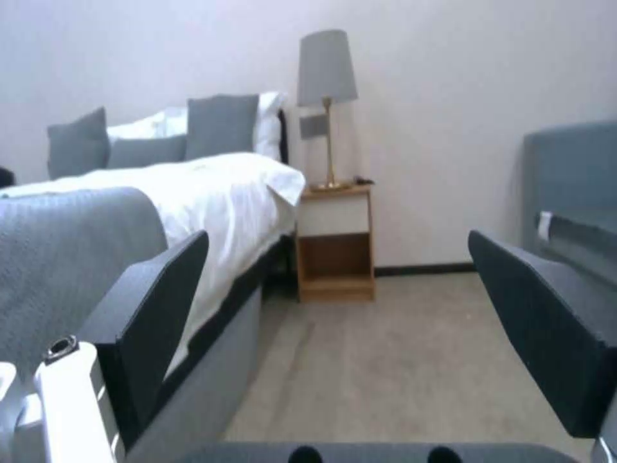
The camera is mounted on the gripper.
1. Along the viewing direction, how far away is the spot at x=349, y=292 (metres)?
1.650 metres
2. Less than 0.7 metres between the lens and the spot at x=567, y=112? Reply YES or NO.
NO
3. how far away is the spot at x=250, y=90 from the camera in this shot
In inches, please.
75.9 inches
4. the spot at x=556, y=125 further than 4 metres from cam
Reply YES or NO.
NO
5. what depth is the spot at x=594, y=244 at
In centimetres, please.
107.4 centimetres
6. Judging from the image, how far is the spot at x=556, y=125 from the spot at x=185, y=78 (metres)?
2.134 metres
